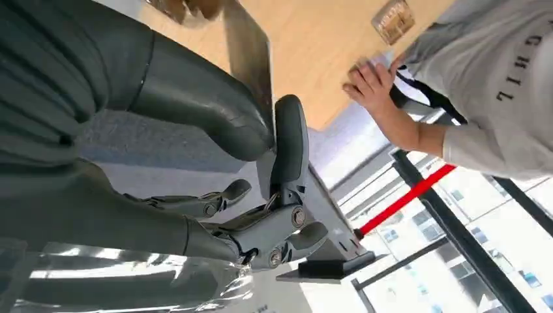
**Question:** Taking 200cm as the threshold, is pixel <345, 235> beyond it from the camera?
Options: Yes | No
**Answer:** No

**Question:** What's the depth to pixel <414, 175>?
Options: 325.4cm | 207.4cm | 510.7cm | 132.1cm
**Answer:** 325.4cm

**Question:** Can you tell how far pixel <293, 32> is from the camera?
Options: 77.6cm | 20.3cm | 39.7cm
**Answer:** 39.7cm

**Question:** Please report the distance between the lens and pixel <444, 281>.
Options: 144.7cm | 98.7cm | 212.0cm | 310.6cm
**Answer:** 310.6cm

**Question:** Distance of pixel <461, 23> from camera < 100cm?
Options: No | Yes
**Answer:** Yes

